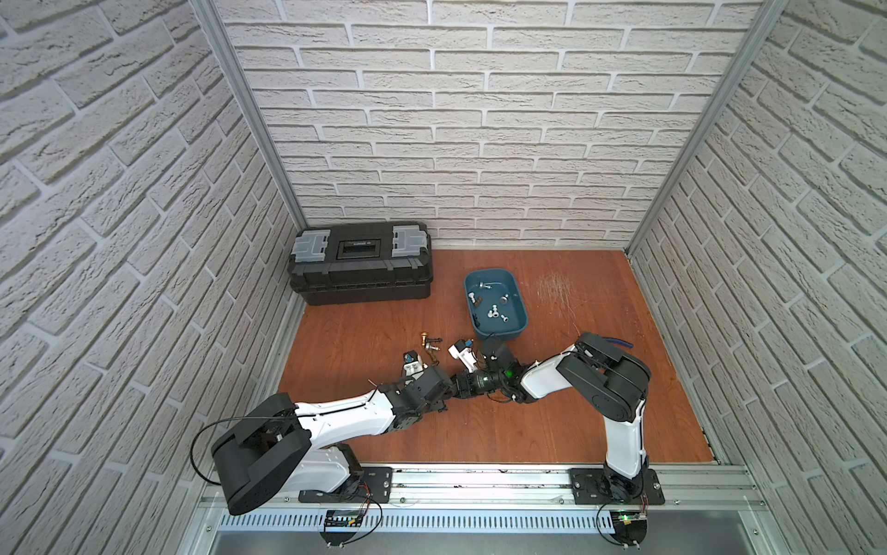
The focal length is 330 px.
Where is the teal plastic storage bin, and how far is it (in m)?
(498, 309), 1.057 m
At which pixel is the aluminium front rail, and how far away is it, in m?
(442, 488), 0.767 m
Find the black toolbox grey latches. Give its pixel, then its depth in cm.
(337, 262), 94.8 cm
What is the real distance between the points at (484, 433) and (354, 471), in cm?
32.7
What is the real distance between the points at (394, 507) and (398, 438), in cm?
14.1
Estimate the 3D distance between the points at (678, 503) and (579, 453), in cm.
21.8
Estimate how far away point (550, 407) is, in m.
0.87
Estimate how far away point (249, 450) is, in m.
0.45
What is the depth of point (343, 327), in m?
1.02
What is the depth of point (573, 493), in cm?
74.7
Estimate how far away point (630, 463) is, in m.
0.61
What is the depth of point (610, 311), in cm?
106.7
